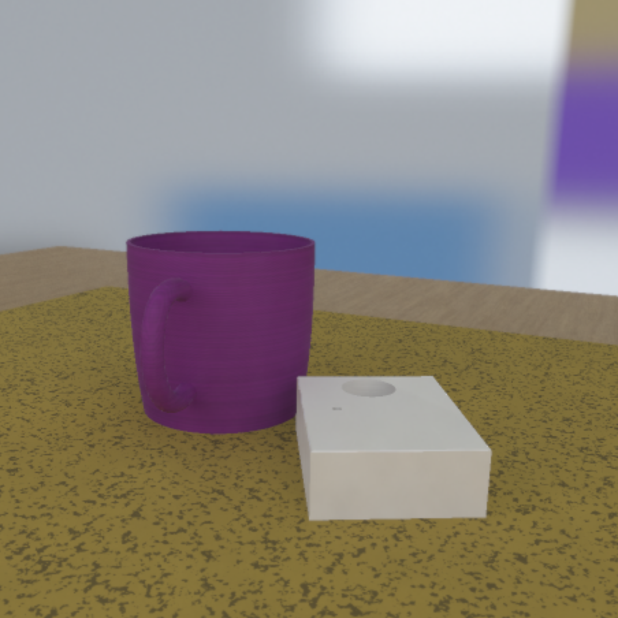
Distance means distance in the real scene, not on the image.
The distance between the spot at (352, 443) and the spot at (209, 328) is 10 centimetres.
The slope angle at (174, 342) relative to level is 87°.
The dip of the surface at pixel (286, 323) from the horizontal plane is 88°.
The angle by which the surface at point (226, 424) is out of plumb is 8°.
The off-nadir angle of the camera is 78°.
